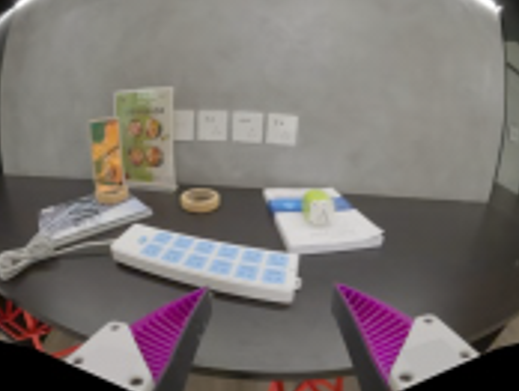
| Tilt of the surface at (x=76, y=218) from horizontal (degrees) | 1 |
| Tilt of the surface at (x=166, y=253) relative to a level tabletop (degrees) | 1 |
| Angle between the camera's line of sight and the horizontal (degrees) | 22 |
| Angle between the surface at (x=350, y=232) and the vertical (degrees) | 87 |
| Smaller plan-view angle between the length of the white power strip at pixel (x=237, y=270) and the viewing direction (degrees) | 80 |
